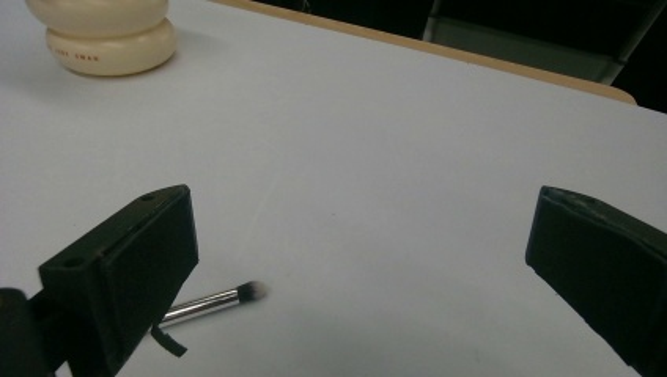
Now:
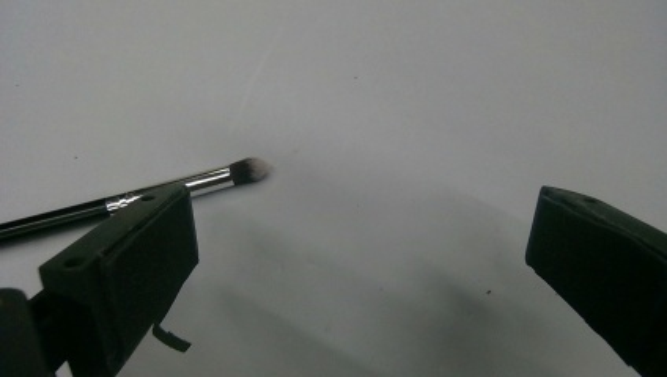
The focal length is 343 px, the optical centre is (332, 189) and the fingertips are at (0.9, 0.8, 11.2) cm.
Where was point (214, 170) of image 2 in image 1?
[225, 291]
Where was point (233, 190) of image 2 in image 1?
[238, 308]
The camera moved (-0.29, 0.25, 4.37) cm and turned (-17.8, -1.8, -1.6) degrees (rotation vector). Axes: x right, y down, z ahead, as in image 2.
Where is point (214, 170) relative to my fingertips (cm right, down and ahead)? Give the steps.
In image 1: (225, 291)
Lens distortion: small
With the camera's turn undone = (225, 291) rotated by (17.8, 1.8, 1.6) degrees = (240, 178)
Parallax in x = 240 - 214 = 26 px
Pixels from centre = 240 - 332 = -92 px
Depth = (focal length · move right - pixels from centre · move ahead) / parallax = (343 · (-0.29) - (-92) · 4.37) / 26 = (-99.47 - (-402.04)) / 26 = 302.57 / 26 = 11.6 cm
Right of the camera = (x - centre x) · depth / focal length = (214 - 332) · 11.6 / 343 = -4.0 cm
Down from the camera = (y - centre y) · depth / focal length = (170 - 189) · 11.6 / 343 = -0.6 cm
From the fingertips = (right, down, depth) - fingertips = (-4.0, -0.6, 11.6) - (0.9, 0.8, 11.2) = (-4.9, -1.4, 0.4) cm
If I closed now, would that point be between the fingertips? maybe
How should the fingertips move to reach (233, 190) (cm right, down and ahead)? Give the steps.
In image 1: (238, 308)
Lens distortion: small
With the camera's turn undone = (238, 308) rotated by (17.8, 1.8, 1.6) degrees = (253, 194)
Parallax in x = 253 - 233 = 20 px
Pixels from centre = 253 - 332 = -79 px
Depth = (focal length · move right - pixels from centre · move ahead) / parallax = (343 · (-0.29) - (-79) · 4.37) / 20 = (-99.47 - (-345.23)) / 20 = 245.76 / 20 = 12.3 cm
Right of the camera = (x - centre x) · depth / focal length = (233 - 332) · 12.3 / 343 = -3.6 cm
Down from the camera = (y - centre y) · depth / focal length = (190 - 189) · 12.3 / 343 = 0.0 cm
From the fingertips = (right, down, depth) - fingertips = (-3.6, 0.0, 12.3) - (0.9, 0.8, 11.2) = (-4.5, -0.8, 1.1) cm
If I closed now, would that point be between the fingertips? maybe
